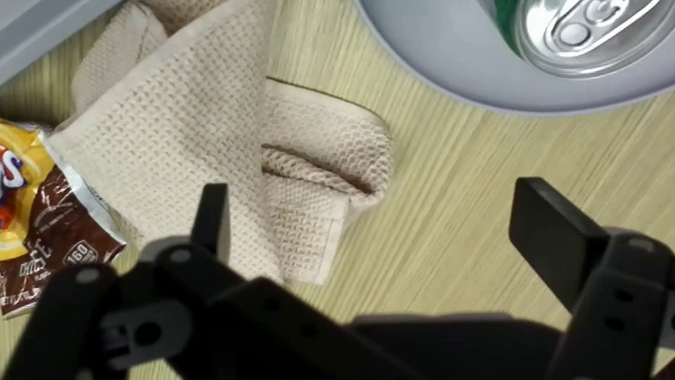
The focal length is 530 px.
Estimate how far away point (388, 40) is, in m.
0.271
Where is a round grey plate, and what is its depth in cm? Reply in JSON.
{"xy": [428, 22], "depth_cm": 27.5}
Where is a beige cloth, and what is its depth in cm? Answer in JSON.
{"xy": [185, 121], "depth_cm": 24.5}
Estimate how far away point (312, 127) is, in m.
0.313
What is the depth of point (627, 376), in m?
0.071
